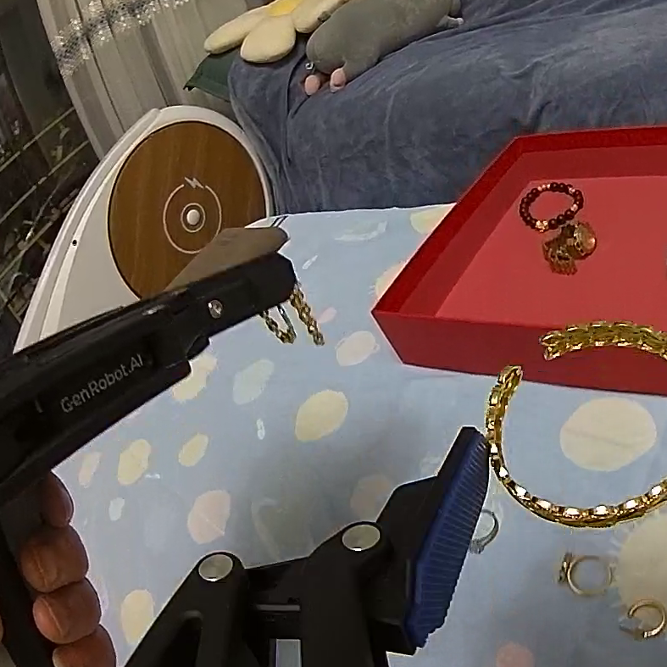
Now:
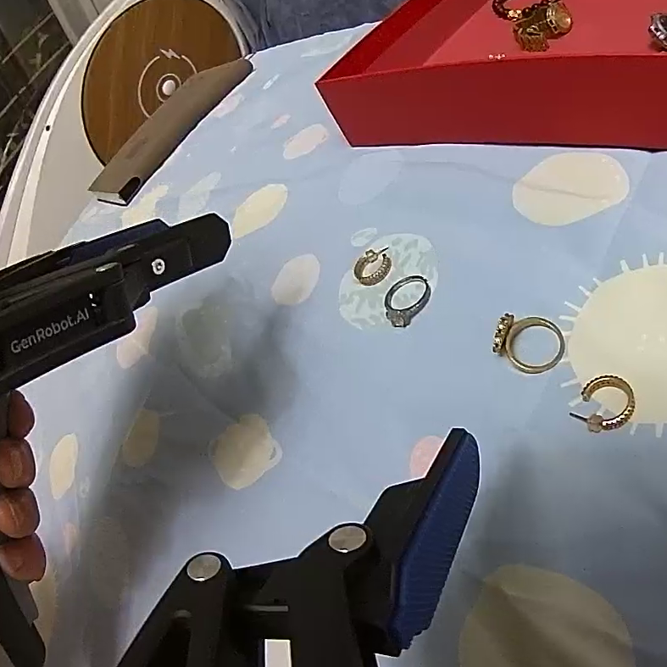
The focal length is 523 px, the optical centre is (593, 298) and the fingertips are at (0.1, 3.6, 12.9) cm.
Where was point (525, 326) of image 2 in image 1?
[581, 561]
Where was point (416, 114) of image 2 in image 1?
[466, 349]
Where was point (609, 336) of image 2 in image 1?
[646, 567]
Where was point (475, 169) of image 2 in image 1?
[525, 411]
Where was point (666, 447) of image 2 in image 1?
out of view
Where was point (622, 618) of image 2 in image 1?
out of view
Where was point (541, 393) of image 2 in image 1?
[595, 611]
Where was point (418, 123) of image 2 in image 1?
[468, 355]
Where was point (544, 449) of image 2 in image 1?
[599, 651]
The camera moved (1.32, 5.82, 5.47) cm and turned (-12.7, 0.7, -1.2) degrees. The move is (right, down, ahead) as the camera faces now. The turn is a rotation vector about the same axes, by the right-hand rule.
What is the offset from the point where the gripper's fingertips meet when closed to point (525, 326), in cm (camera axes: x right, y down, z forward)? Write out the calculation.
In image 1: (581, 561)
Lens distortion: too large to triangulate
Estimated depth ≈ 18.5 cm
Right of the camera = (x - centre x) × depth / focal length = (525 - 593) × 18.5 / 523 = -2.4 cm
Down from the camera = (y - centre y) × depth / focal length = (326 - 298) × 18.5 / 523 = 1.0 cm
From the fingertips = (right, down, depth) - fingertips = (-2.4, 1.0, 18.5) - (0.1, 3.6, 12.9) = (-2.5, -2.6, 5.6) cm
Is that point where the fingertips would close? no
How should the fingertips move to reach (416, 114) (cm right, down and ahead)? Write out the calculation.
In image 1: (466, 349)
Lens distortion: too large to triangulate
Estimated depth ≈ 24.8 cm
Right of the camera ≈ -9.2 cm
Down from the camera ≈ -9.5 cm
From the fingertips = (right, down, depth) - fingertips = (-9.2, -9.5, 24.8) - (0.1, 3.6, 12.9) = (-9.3, -13.1, 11.9) cm
Is that point where the fingertips would close? no
